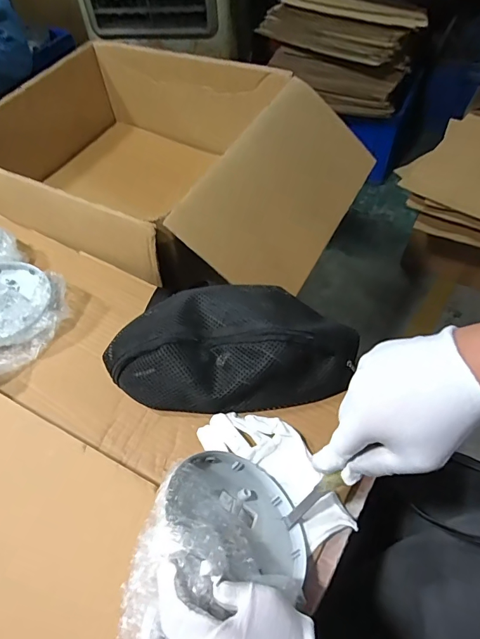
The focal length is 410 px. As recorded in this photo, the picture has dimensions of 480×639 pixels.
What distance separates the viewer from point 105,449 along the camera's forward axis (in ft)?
1.400

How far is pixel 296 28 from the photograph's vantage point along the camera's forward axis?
1.370m

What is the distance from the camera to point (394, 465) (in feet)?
0.938

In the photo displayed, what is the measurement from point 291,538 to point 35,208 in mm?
574

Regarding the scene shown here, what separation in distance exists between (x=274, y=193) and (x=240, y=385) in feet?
1.382

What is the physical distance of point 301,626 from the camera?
0.254 metres

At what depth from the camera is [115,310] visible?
0.545 m

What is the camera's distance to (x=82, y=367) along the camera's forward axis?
494mm

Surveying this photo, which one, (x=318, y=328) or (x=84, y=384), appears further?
(x=84, y=384)

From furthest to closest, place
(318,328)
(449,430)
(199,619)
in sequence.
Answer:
(318,328)
(449,430)
(199,619)

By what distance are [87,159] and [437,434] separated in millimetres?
867

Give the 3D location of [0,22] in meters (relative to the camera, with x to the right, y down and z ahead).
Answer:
(-0.443, -0.545, 0.800)

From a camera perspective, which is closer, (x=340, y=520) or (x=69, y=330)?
(x=340, y=520)

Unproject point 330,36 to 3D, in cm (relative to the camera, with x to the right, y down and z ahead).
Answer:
(27.8, -86.9, 136.0)

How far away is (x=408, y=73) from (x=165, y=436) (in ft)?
4.729

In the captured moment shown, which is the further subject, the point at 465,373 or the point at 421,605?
the point at 421,605

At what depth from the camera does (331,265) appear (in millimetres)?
1454

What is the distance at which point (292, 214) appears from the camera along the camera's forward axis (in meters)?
0.742

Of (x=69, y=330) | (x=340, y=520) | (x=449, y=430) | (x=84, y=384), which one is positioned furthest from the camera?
(x=69, y=330)

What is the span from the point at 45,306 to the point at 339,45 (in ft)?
4.284

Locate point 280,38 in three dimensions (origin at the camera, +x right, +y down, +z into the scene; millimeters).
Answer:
(126, -879, 1383)

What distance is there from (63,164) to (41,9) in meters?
1.251

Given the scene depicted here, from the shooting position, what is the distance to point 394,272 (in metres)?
1.416
